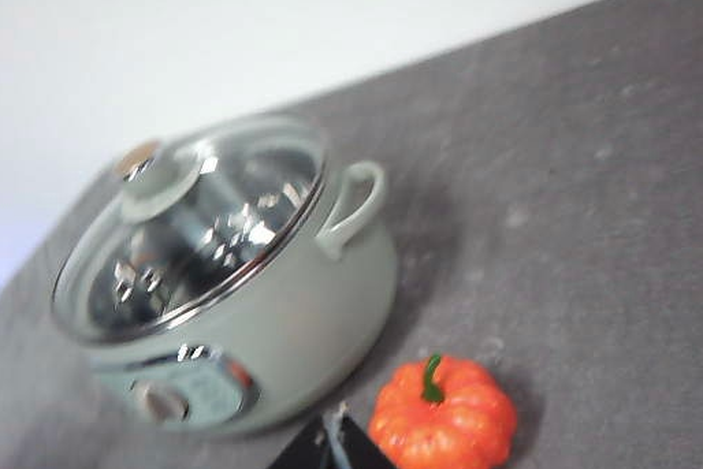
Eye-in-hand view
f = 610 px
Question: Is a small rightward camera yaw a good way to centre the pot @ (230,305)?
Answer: No

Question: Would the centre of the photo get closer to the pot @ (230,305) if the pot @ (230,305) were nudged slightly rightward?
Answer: Yes

